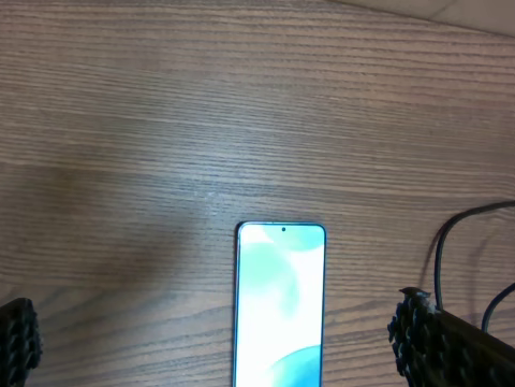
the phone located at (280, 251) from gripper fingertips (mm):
195
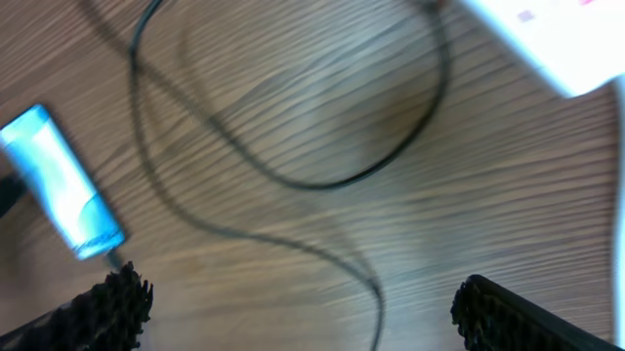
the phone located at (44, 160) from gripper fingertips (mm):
357
